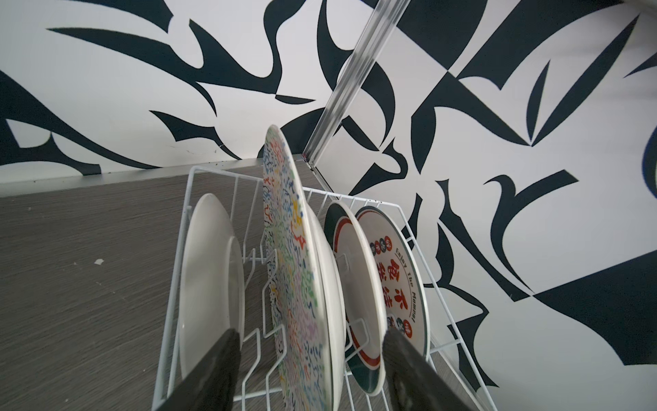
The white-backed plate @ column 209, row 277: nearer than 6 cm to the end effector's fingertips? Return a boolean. False
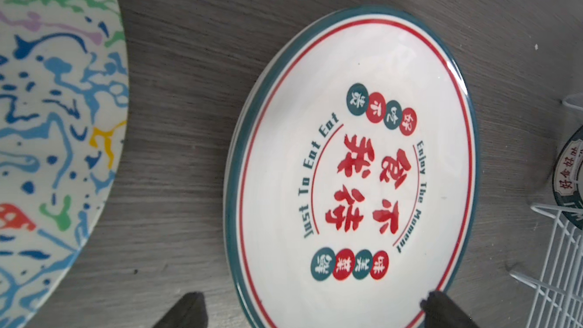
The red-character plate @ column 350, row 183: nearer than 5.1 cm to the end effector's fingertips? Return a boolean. False
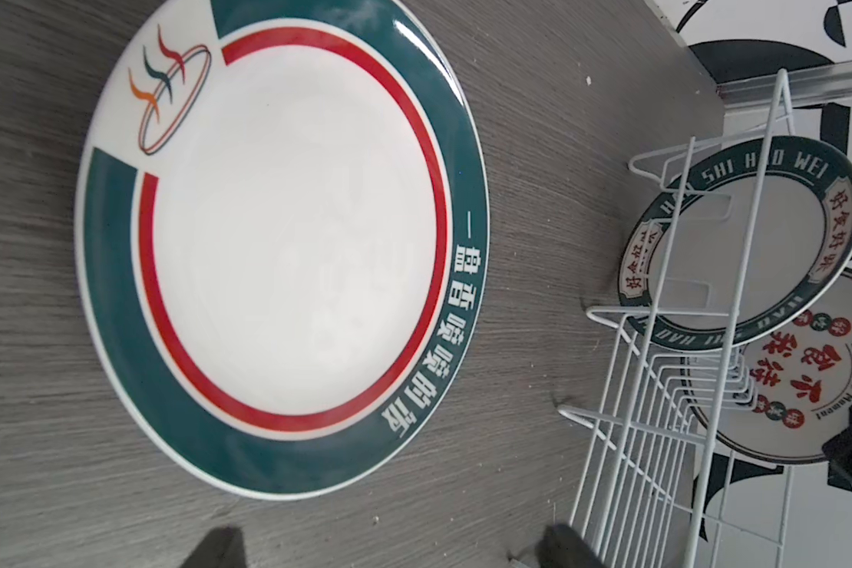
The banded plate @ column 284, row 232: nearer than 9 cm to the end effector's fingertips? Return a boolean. False
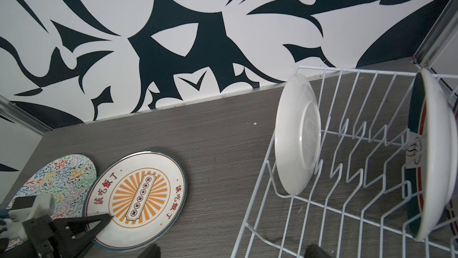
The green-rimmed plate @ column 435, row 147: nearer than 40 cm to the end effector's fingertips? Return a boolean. True
